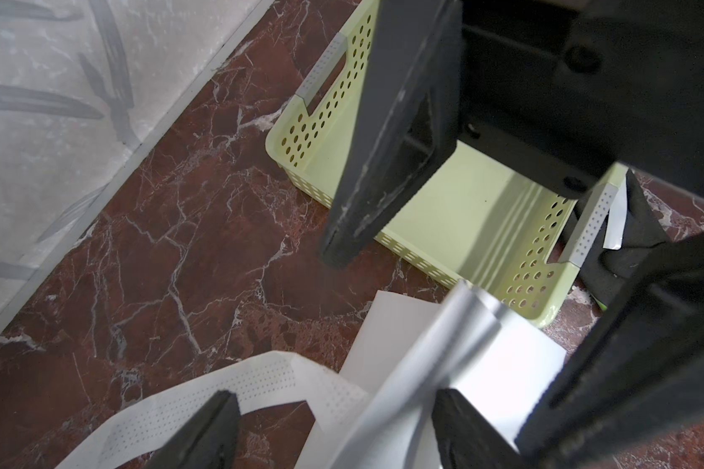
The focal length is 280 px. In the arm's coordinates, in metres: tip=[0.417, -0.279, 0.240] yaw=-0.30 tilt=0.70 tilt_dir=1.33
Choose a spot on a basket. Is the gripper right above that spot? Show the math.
Basket: at (492, 245)
Going straight down, the gripper lands at: (346, 342)
Offset right in the picture ≈ 0.171 m
Offset up in the picture ≈ 0.100 m
Picture right, in the arm's axes = (cos(yaw), sin(yaw)) = (cos(-0.30), sin(-0.30)) = (0.955, -0.296)
Picture up, in the arm's axes = (-sin(yaw), cos(yaw)) = (0.296, 0.955)
Move = offset right × picture right + offset up × picture up = 0.171 × (0.955, -0.296) + 0.100 × (0.296, 0.955) = (0.193, 0.045) m
Target = tip + move = (0.417, -0.279) + (0.193, 0.045) = (0.610, -0.234) m
Distance to move = √(0.193² + 0.045²) = 0.198 m
Lined up (within 0.02 m)? 0.198 ≥ 0.02, so no
